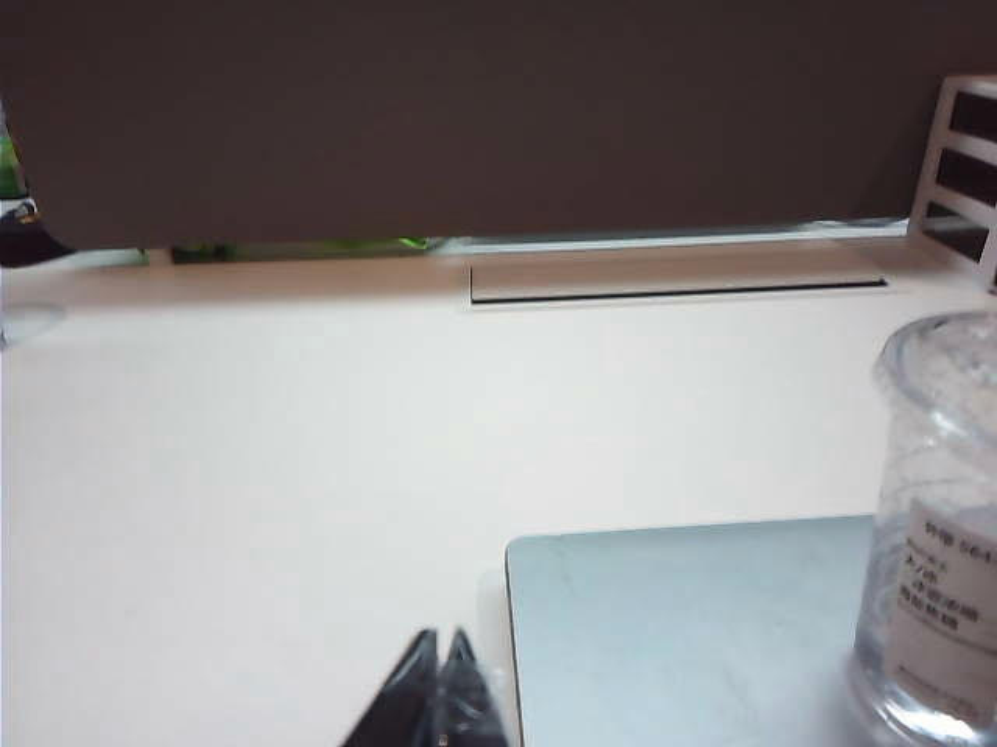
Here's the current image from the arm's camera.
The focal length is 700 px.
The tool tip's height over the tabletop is 0.160 m.
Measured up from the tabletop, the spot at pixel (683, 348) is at 0.000 m.
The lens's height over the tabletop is 0.238 m.
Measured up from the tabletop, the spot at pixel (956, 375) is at 0.144 m.
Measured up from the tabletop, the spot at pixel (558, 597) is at 0.022 m.
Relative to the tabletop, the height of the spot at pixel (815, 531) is 0.021 m.
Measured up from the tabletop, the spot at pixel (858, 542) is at 0.021 m.
